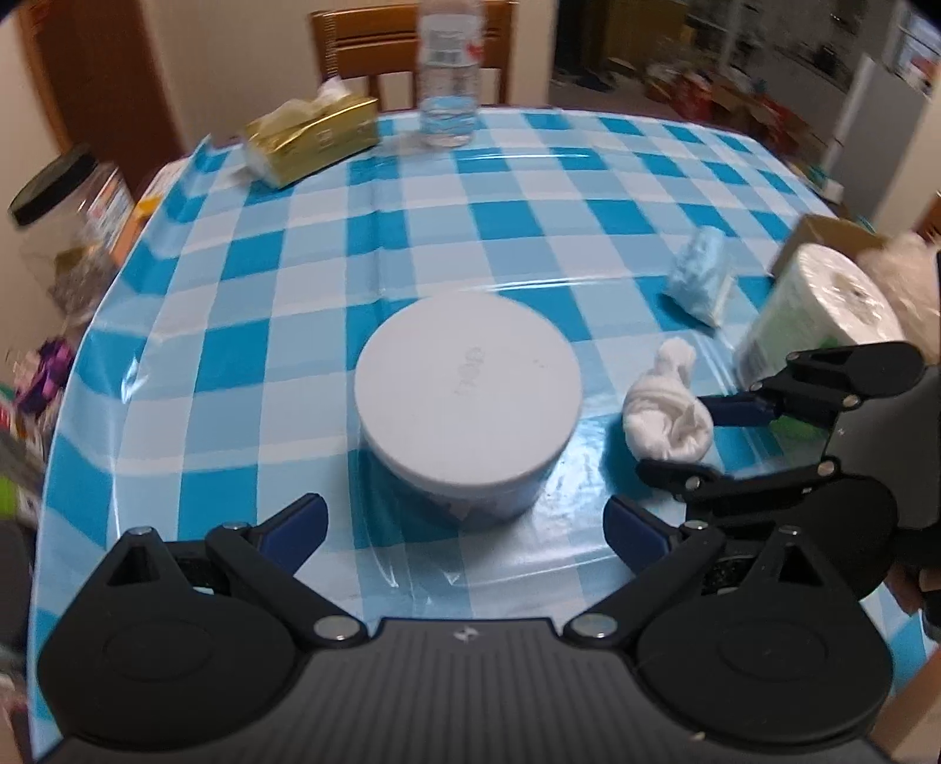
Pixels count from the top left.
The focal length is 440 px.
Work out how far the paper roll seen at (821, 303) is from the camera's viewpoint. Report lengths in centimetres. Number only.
18.5
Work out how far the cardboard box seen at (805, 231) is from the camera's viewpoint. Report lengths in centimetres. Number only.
27.5
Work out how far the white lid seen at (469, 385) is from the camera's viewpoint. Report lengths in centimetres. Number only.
18.4
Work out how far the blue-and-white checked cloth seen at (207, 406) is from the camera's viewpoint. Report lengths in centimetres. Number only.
25.5
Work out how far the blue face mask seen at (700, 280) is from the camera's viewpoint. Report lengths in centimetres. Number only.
28.5
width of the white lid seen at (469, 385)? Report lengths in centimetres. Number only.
9.8
